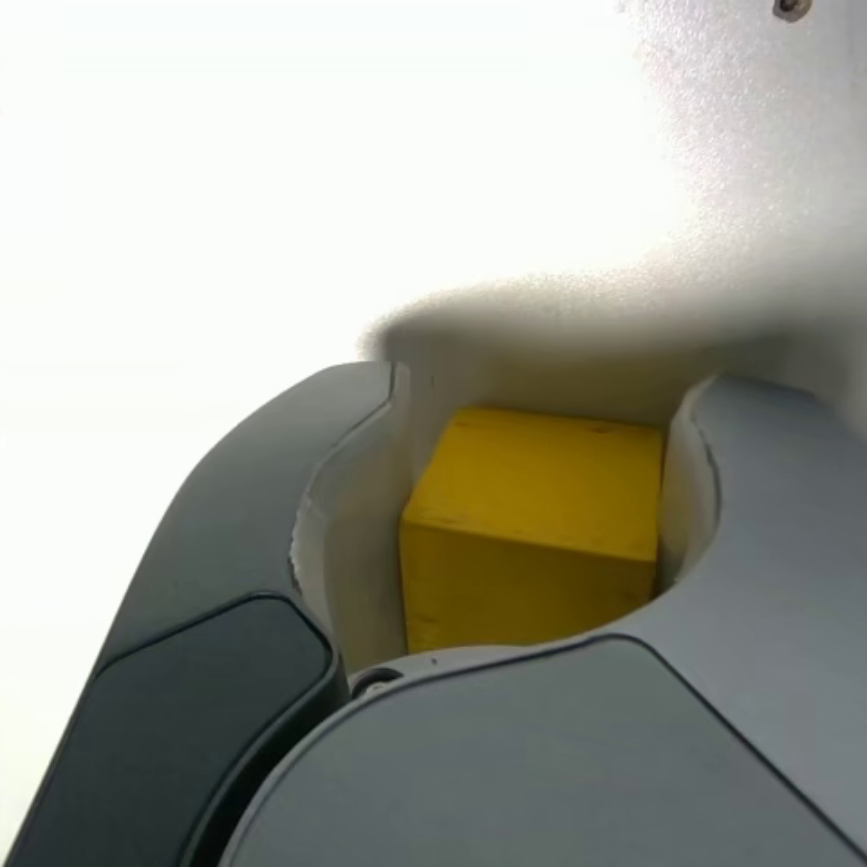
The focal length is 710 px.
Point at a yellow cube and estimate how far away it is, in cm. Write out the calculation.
Pixel: (528, 528)
Opposite edges: (401, 527), (656, 542)
Span in pixels = sqrt((656 - 401)^2 + (542 - 527)^2) = 255 px
Real span ≈ 3.9 cm
Depth = focal length * real span / span in pixels = 710 * 3.9 / 255 = 10.9 cm
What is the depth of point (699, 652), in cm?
6.1
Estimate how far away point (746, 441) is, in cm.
8.5
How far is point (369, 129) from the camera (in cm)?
12.2
